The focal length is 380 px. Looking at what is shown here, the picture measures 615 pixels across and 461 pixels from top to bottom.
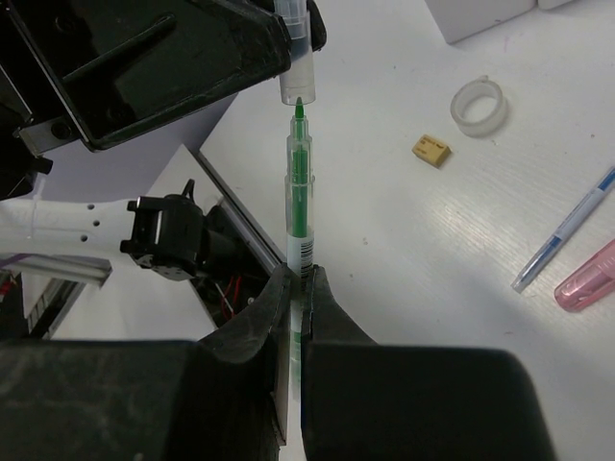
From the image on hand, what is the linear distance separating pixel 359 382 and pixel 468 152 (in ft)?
1.247

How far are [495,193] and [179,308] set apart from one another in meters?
0.459

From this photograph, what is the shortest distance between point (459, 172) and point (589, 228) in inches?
4.72

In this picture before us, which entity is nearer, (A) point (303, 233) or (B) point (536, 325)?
(A) point (303, 233)

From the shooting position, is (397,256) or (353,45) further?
(353,45)

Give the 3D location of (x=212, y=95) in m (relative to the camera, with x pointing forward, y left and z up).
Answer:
(0.109, 0.030, 0.038)

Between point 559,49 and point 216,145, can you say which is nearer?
point 559,49

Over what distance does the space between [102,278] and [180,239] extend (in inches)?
16.51

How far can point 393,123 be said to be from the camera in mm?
435

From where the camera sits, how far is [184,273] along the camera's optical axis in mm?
422

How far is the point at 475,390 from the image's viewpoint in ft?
0.103

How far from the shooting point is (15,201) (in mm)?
380

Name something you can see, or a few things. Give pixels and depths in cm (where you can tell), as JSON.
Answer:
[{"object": "clear cap", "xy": [296, 67]}, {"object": "green pen", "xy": [299, 192], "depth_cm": 12.3}]

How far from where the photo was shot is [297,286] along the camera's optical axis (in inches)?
4.62

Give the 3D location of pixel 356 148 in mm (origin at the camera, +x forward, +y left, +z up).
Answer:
(457, -50, 96)

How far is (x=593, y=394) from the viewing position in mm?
262

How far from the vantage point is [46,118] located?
131mm

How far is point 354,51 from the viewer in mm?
511
